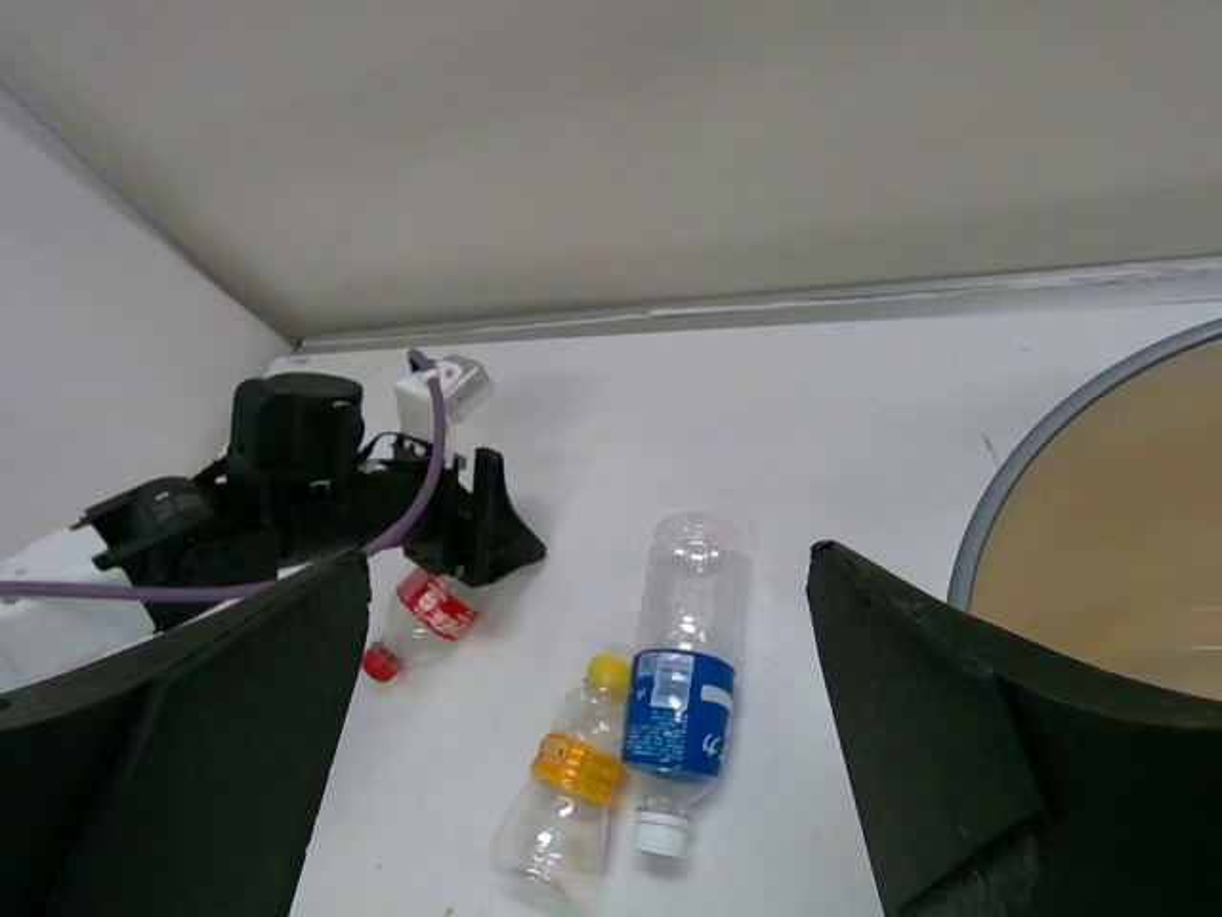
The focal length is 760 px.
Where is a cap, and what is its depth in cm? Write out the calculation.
Pixel: (659, 831)
Endpoints: (637, 831), (686, 839)
Apparent span = √((686 - 637)² + (839 - 831)²) = 50 px
Physical span ≈ 2.8 cm
Depth = focal length × physical span / apparent span = 760 × 2.8 / 50 = 42.6 cm
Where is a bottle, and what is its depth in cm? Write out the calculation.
Pixel: (680, 702)
Endpoints: (661, 855), (704, 514)
Apparent span = √((704 - 661)² + (855 - 514)²) = 344 px
Physical span ≈ 20.8 cm
Depth = focal length × physical span / apparent span = 760 × 20.8 / 344 = 46.0 cm
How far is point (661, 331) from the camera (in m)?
0.70
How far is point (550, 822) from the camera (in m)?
0.49
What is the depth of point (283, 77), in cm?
63.4
